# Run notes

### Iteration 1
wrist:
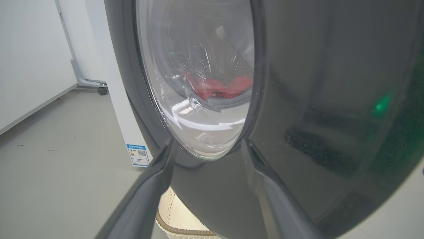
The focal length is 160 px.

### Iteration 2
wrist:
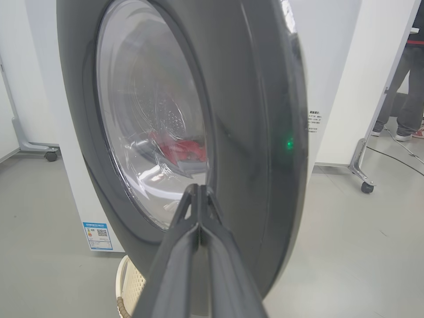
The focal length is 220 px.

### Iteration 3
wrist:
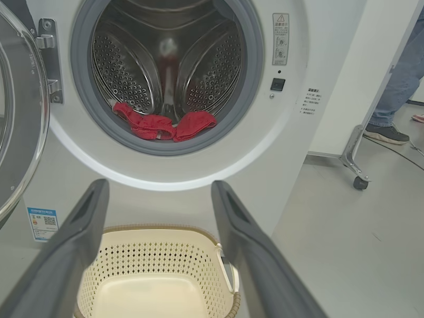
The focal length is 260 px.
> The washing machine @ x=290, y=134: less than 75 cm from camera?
Yes
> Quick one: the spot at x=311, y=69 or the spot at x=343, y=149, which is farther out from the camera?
The spot at x=343, y=149, by depth.
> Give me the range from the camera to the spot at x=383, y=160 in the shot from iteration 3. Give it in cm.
It's roughly 144.0 cm from the lens.
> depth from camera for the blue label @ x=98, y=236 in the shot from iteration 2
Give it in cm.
About 57.0 cm from the camera.
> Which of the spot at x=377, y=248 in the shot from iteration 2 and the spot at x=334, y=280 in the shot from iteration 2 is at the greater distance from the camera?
The spot at x=377, y=248 in the shot from iteration 2, by depth.
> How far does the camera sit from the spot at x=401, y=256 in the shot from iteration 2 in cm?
About 70.3 cm.
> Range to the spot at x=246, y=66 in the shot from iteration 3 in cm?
45.0 cm, roughly.
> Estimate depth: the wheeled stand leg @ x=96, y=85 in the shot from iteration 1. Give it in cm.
Close to 106.7 cm.
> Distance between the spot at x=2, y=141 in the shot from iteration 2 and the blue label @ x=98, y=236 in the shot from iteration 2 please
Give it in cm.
That's roughly 85.6 cm.
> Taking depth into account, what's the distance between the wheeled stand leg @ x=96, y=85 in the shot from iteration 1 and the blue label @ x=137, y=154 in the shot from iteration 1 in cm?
Around 83.3 cm.
